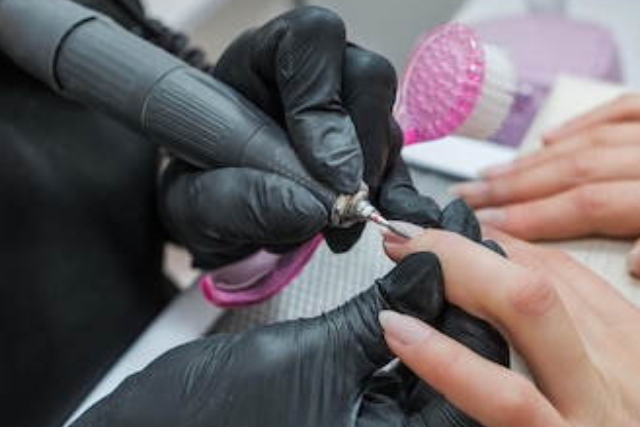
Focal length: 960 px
**Which is closer: the point at (578, 207), the electric nail drill handpiece?**
electric nail drill handpiece

**How far does the pink nail dust brush lie from the point of view of this shot? (in centimeters) Digits only.**
33.4

**how far away is the point at (260, 344) from the camera in this shot
(in centimeters) Digits only.**
28.1

